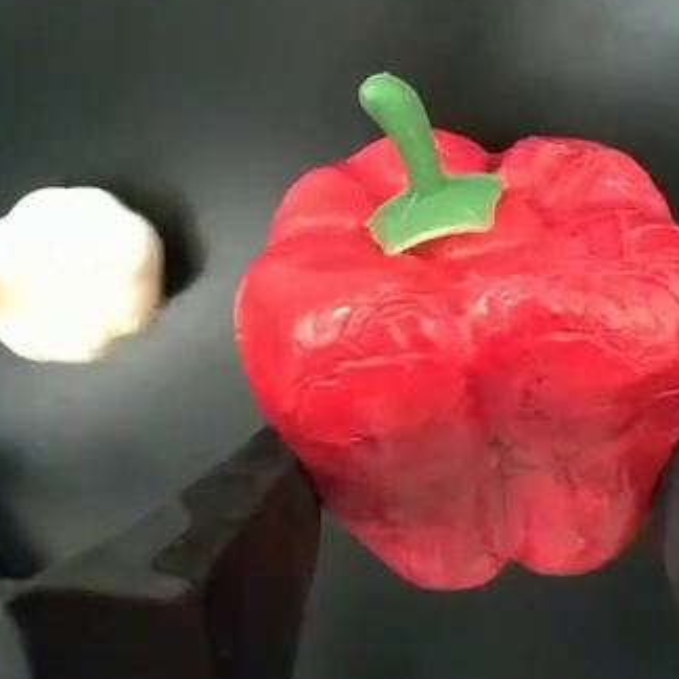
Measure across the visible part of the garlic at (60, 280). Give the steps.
Actual size: about 3.5 cm
Opposite edges: (3, 218), (115, 340)
Apparent size = sqrt((115 - 3)^2 + (340 - 218)^2) = 166 px
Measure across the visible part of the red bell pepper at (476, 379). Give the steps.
Actual size: about 6.8 cm
Opposite edges: (476, 145), (476, 585)
Apparent size = 585 - 145 = 440 px
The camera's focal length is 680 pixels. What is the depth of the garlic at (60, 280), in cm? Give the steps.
Distance from the camera = focal length * actual size / apparent size = 680 * 3.5 / 166 = 14.3 cm
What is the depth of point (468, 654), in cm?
21.4
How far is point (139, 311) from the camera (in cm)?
15.6
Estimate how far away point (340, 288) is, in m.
0.082
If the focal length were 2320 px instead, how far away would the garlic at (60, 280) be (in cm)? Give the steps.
Distance from the camera = focal length * actual size / apparent size = 2320 * 3.5 / 166 = 48.9 cm
